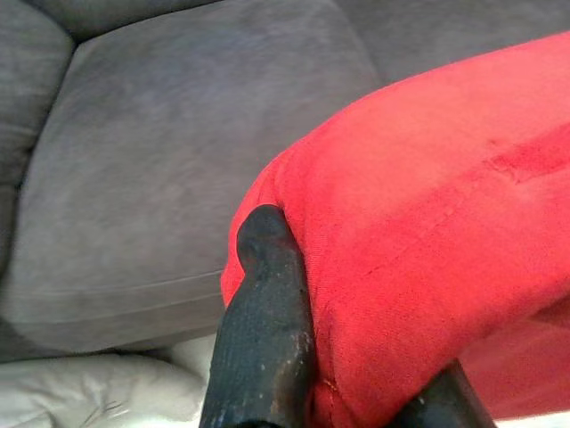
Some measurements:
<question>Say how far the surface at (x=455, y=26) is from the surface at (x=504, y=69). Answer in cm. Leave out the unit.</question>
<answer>50.6</answer>
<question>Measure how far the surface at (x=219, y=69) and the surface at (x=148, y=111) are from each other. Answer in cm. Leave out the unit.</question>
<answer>11.0</answer>
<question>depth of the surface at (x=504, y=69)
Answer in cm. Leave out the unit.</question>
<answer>7.8</answer>
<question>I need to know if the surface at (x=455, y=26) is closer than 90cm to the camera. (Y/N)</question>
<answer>Y.</answer>
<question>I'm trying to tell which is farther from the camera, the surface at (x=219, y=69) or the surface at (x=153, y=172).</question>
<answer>surface at (x=219, y=69)</answer>
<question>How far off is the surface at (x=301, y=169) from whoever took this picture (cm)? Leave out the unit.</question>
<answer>8.3</answer>
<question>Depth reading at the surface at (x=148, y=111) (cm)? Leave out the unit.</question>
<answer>46.0</answer>
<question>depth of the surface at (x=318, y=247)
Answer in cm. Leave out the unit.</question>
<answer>6.4</answer>
